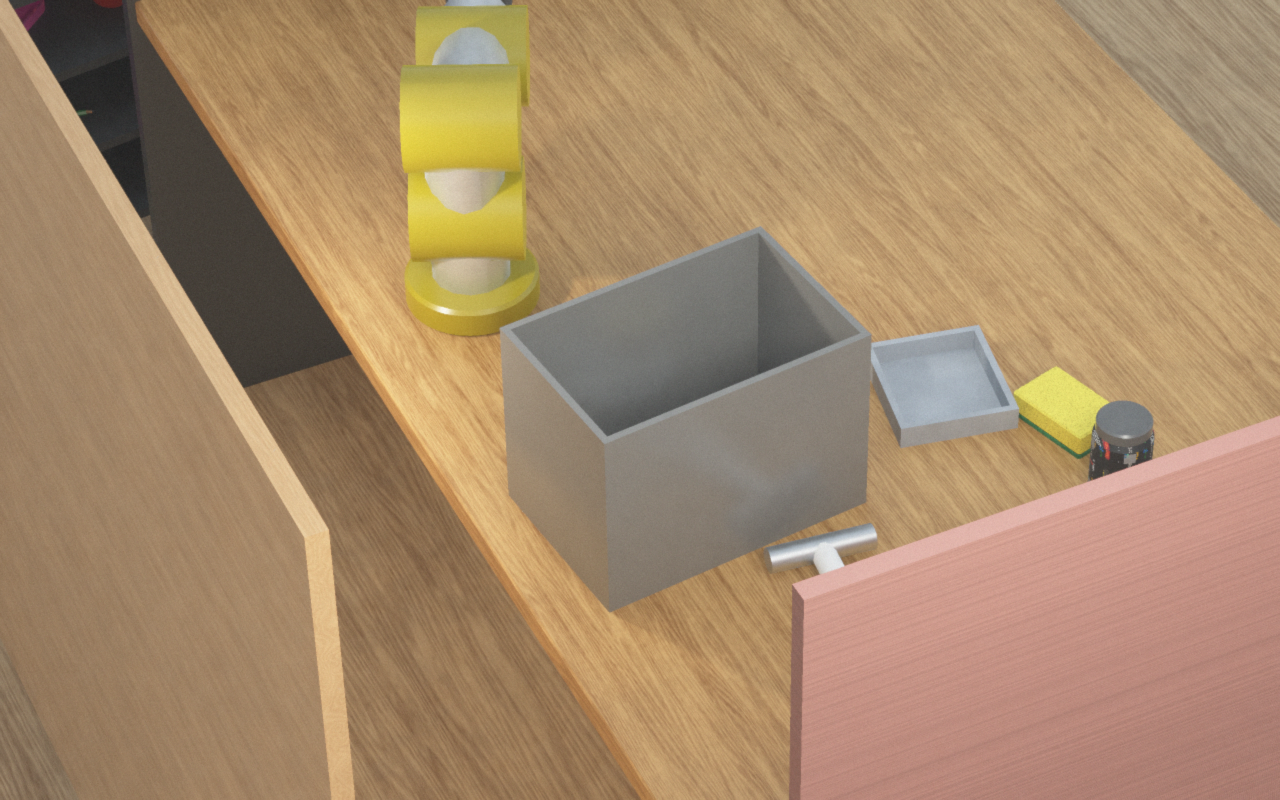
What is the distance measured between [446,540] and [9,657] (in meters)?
0.56

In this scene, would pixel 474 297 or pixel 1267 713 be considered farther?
pixel 474 297

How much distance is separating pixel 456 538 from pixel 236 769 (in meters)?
1.29

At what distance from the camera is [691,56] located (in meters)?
4.28

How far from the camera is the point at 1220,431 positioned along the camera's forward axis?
12.382 ft

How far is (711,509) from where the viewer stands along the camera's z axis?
3580 millimetres

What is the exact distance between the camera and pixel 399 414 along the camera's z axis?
3830 millimetres

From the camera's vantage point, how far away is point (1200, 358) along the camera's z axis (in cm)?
386.2

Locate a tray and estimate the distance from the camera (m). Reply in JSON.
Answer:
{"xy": [941, 386], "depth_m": 3.830}

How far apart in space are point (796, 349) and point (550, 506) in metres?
0.30

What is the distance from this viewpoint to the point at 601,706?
349.2 centimetres

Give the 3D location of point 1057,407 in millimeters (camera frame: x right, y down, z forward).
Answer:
(426, 8, 3760)

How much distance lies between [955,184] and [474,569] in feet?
2.80

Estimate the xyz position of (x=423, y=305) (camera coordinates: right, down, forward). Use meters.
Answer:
(-0.229, -0.100, 3.901)

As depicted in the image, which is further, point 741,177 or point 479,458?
point 741,177

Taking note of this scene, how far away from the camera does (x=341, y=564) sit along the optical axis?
15.002 feet

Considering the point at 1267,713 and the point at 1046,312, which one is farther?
the point at 1046,312

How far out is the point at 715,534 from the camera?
360.5cm
